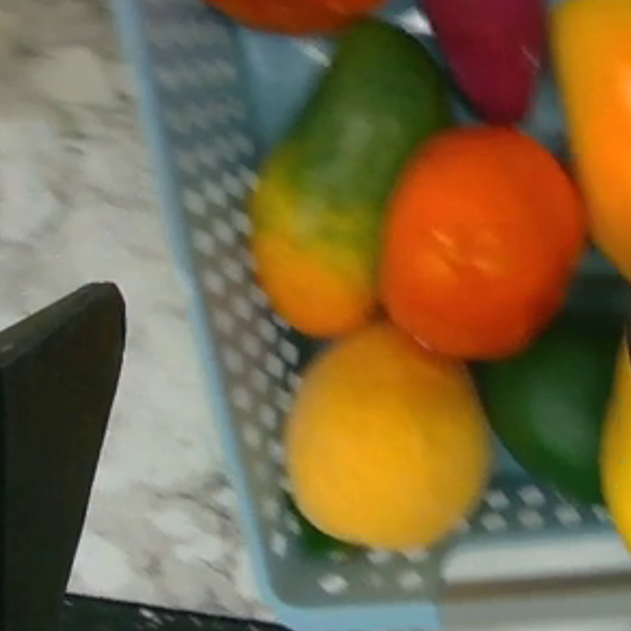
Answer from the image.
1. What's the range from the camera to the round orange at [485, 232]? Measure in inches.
approximately 10.6 in
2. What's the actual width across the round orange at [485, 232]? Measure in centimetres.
approximately 6.3 cm
